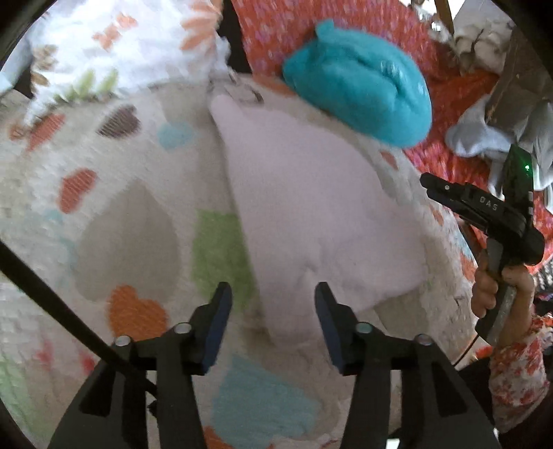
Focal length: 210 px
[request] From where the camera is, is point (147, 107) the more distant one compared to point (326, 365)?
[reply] Yes
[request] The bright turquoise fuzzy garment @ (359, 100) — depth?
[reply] About 316 millimeters
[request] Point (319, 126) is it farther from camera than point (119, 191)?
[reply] Yes
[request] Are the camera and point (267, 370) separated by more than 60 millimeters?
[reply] Yes
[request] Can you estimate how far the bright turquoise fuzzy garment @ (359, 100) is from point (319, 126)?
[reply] About 99 millimeters
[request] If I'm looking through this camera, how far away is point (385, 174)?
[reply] About 361 millimeters
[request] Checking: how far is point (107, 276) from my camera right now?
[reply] About 140 millimeters
